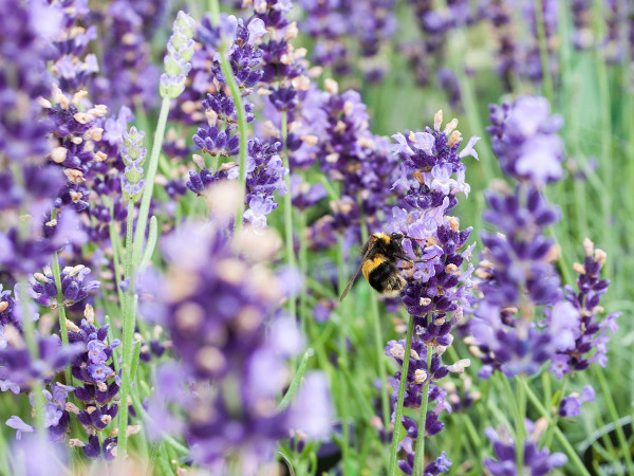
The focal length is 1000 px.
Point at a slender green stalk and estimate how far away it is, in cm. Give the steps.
Position in the image: (130, 272)
Edges: (117, 456), (165, 97)
Apparent size = sqrt((165 - 117)^2 + (456 - 97)^2) = 362 px
Real size ≈ 8.2 cm
Depth = focal length * real size / apparent size = 1000 * 8.2 / 362 = 22.7 cm
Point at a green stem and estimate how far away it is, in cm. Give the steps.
Position in the image: (126, 335)
Edges: (122, 460), (132, 202)
Apparent size = sqrt((132 - 122)^2 + (460 - 202)^2) = 258 px
Real size ≈ 5.8 cm
Depth = focal length * real size / apparent size = 1000 * 5.8 / 258 = 22.5 cm
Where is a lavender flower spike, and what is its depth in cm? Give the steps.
Position in the image: (178, 57)
Edges: (170, 98), (186, 14)
Apparent size = sqrt((186 - 170)^2 + (98 - 14)^2) = 86 px
Real size ≈ 2.1 cm
Depth = focal length * real size / apparent size = 1000 * 2.1 / 86 = 24.4 cm
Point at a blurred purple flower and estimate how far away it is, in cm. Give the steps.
Position in the image: (226, 350)
Edges: (197, 225), (252, 469)
Apparent size = sqrt((252 - 197)^2 + (469 - 225)^2) = 250 px
Real size ≈ 4.1 cm
Depth = focal length * real size / apparent size = 1000 * 4.1 / 250 = 16.4 cm
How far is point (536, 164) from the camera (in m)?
0.182
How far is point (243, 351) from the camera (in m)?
0.166
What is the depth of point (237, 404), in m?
0.166
